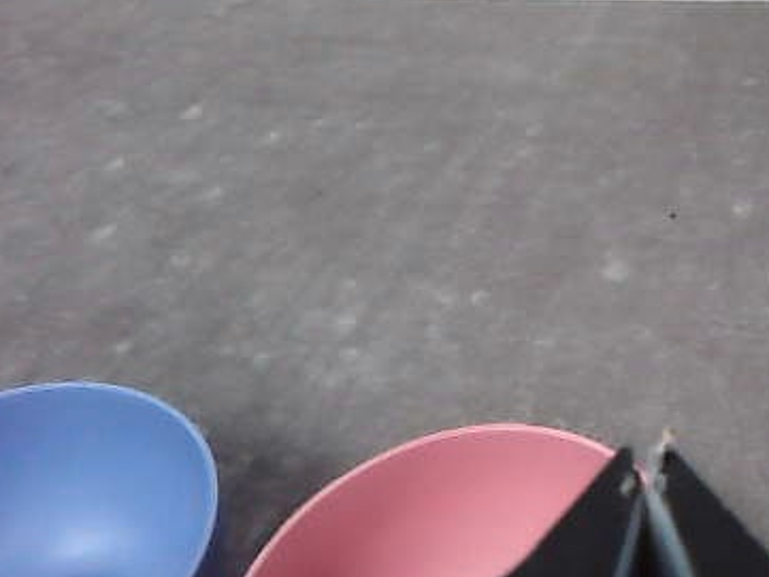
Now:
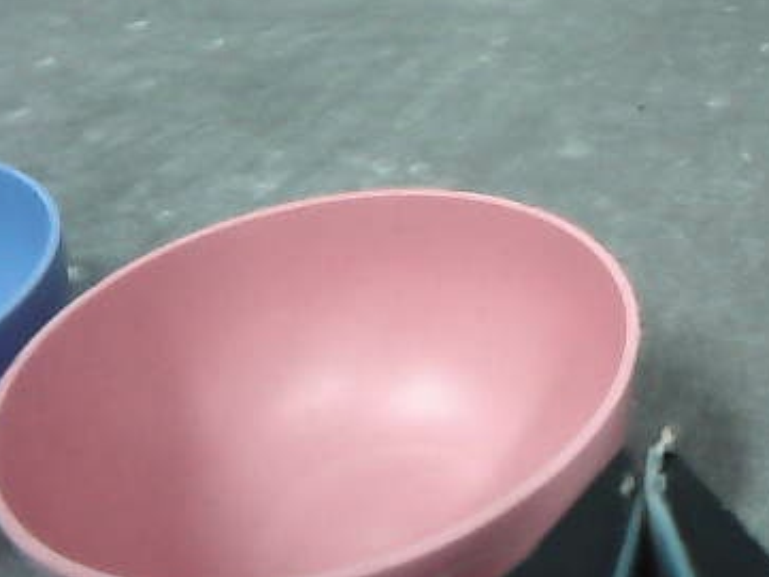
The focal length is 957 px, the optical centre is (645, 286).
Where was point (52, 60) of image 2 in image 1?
[121, 162]
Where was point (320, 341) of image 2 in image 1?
[433, 543]
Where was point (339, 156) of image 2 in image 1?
[406, 282]
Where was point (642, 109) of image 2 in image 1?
[674, 218]
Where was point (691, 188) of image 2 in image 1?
[724, 318]
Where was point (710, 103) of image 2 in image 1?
[736, 209]
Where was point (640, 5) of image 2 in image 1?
[662, 77]
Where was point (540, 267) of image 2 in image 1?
hidden
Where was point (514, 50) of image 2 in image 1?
[550, 141]
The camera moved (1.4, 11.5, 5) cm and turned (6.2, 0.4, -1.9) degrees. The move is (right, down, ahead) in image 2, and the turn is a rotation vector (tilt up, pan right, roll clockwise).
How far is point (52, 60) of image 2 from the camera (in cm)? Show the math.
In image 1: (121, 162)
Lens distortion: small
With the camera's turn undone = (121, 162) rotated by (-6.2, -0.4, 1.9) degrees = (120, 249)
Disparity in y = 249 − 60 = 189 px
Pixels from centre = 249 − 286 = -37 px
Depth = (focal length × move down − pixels from centre × move ahead) / disparity = (957 × 11.5 − (-37) × 5) / 189 = (11005.5 − (-185)) / 189 = 11190.5 / 189 = 59.2 cm
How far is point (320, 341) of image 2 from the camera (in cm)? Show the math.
In image 1: (433, 543)
Lens distortion: small
With the camera's turn undone = (433, 543) rotated by (-6.2, -0.4, 1.9) degrees = (408, 651)
Disparity in y = 651 − 341 = 310 px
Pixels from centre = 651 − 286 = 365 px
Depth = (focal length × move down − pixels from centre × move ahead) / disparity = (957 × 11.5 − 365 × 5) / 310 = (11005.5 − 1825) / 310 = 9180.5 / 310 = 29.6 cm
